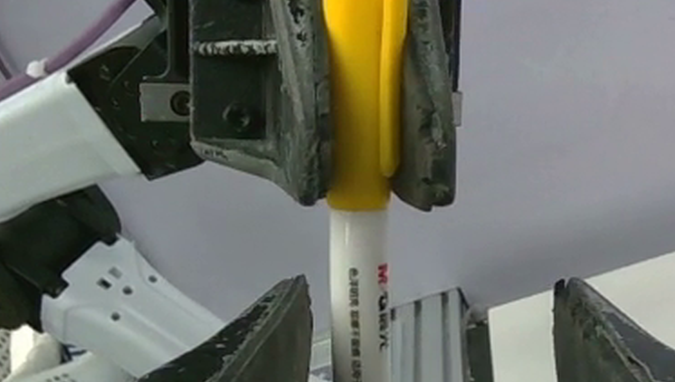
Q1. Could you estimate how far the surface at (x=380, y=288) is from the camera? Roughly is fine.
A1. 0.12 meters.

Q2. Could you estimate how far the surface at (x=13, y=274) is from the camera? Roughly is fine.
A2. 0.49 meters.

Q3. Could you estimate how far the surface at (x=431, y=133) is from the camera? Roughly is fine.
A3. 0.12 meters.

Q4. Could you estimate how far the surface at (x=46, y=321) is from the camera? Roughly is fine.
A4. 0.50 meters.

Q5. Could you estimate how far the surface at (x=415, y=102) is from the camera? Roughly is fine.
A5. 0.12 meters.

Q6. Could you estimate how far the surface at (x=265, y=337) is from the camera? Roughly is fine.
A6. 0.11 meters.

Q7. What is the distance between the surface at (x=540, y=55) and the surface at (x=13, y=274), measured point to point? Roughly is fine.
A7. 0.45 meters.

